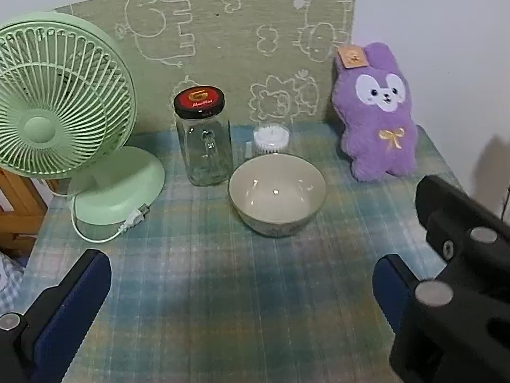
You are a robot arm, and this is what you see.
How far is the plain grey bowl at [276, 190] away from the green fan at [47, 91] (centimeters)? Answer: about 31.9 centimeters
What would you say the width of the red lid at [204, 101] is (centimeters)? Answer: about 7.0 centimeters
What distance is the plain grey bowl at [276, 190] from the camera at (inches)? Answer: about 18.0 inches
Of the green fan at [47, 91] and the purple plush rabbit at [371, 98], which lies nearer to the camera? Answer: the green fan
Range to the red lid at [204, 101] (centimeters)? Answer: about 44.8 centimeters
